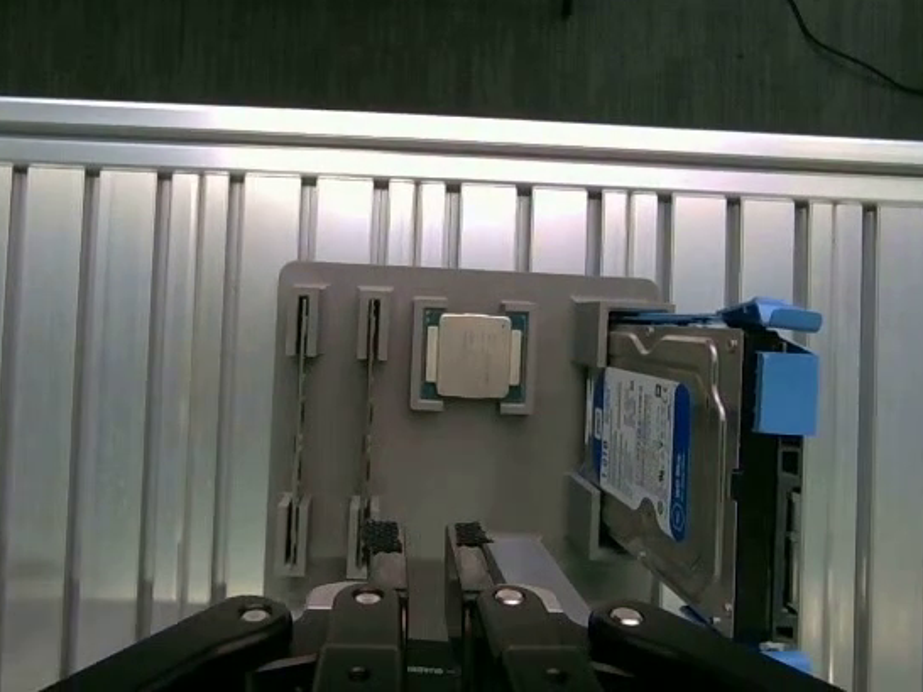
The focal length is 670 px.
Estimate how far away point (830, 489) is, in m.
0.372
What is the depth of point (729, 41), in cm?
125.0
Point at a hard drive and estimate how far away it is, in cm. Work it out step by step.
Location: (700, 488)
Edges: (689, 604), (697, 325)
Size in pixels = √((697 - 689)² + (604 - 325)²) = 279 px
Actual size ≈ 10.0 cm
Depth = focal length × actual size / size in pixels = 670 × 10.0 / 279 = 24.0 cm
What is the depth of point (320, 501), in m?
0.353
